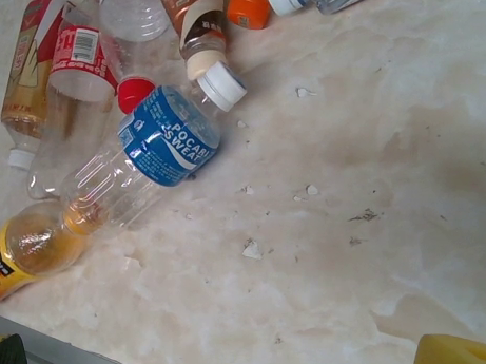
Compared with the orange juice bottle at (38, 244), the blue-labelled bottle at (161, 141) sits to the right in the photo.
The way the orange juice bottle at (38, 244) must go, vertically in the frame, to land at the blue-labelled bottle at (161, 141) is up.
